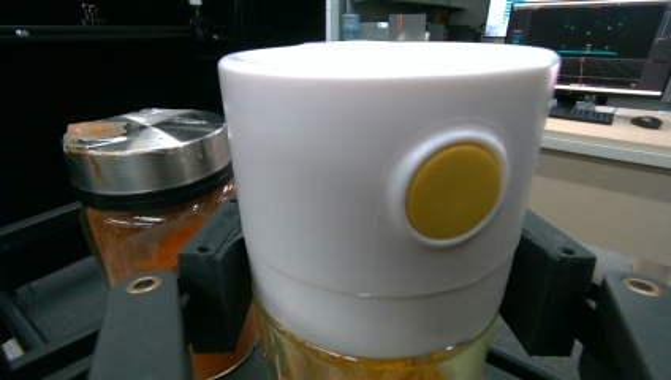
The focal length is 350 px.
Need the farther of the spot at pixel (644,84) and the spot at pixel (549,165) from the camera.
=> The spot at pixel (644,84)
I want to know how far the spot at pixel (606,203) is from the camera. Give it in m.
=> 1.23 metres
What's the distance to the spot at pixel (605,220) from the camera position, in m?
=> 1.25 metres
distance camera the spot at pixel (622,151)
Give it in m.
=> 1.14 metres
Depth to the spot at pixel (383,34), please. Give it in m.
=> 4.68 metres
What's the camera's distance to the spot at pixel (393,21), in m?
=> 4.55 metres
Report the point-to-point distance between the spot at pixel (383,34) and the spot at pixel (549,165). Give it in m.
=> 3.95 metres
